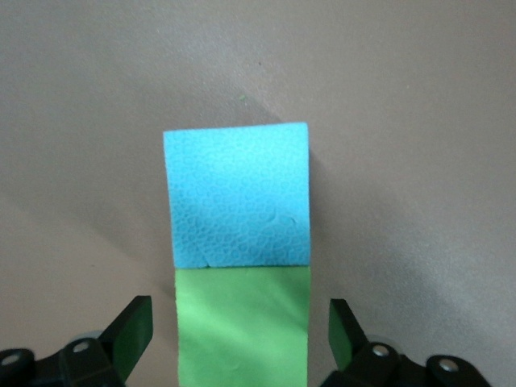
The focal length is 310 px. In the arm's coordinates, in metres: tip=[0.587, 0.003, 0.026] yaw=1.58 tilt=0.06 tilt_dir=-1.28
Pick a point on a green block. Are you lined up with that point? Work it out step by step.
Green block: pixel (242, 327)
Going straight down, the gripper lands at: (240, 315)
Gap right in the picture ≈ 0.004 m
Gap up in the picture ≈ 0.006 m (measured in the arm's xy plane; from this camera angle, the point appears below the landing spot)
Picture right, in the arm's axes = (cos(yaw), sin(yaw)) = (cos(1.58), sin(1.58)) = (-0.009, 1.000)
Picture up, in the arm's axes = (-sin(yaw), cos(yaw)) = (-1.000, -0.009)
Move = gap right × picture right + gap up × picture up = 0.004 × (-0.009, 1.000) + 0.006 × (-1.000, -0.009) = (-0.006, 0.004) m
Goal = tip + move = (0.587, 0.003) + (-0.006, 0.004) = (0.581, 0.007) m
Distance to move = √((-0.006)² + 0.004²) = 0.007 m
Lined up (within 0.02 m)? 0.007 < 0.02, so yes
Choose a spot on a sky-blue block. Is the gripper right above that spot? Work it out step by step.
Sky-blue block: pixel (237, 196)
Going straight down, the gripper lands at: (240, 315)
Gap right in the picture ≈ 0.004 m
Gap up in the picture ≈ 0.066 m
Picture right, in the arm's axes = (cos(yaw), sin(yaw)) = (cos(1.58), sin(1.58)) = (-0.009, 1.000)
Picture up, in the arm's axes = (-sin(yaw), cos(yaw)) = (-1.000, -0.009)
Move = gap right × picture right + gap up × picture up = 0.004 × (-0.009, 1.000) + 0.066 × (-1.000, -0.009) = (-0.066, 0.003) m
Goal = tip + move = (0.587, 0.003) + (-0.066, 0.003) = (0.521, 0.006) m
Distance to move = √((-0.066)² + 0.003²) = 0.066 m
Lined up (within 0.02 m)? 0.066 ≥ 0.02, so no
